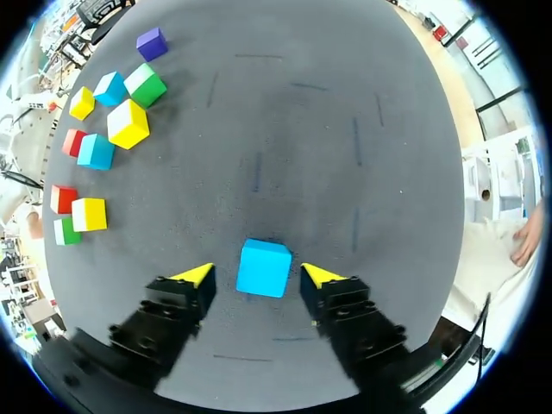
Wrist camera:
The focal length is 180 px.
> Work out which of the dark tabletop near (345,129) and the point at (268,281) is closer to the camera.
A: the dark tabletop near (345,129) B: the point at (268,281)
B
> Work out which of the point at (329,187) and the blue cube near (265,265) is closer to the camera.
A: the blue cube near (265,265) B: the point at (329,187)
A
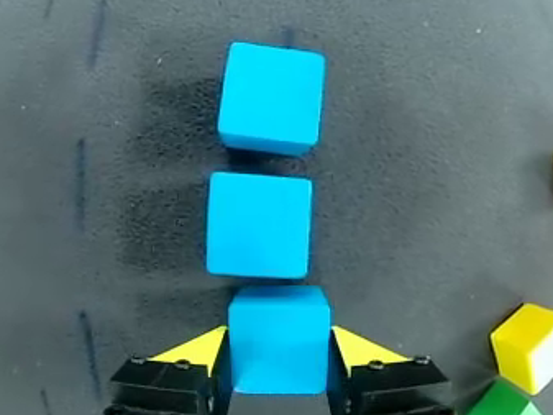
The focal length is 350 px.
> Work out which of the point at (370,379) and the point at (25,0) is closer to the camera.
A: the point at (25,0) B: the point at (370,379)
B
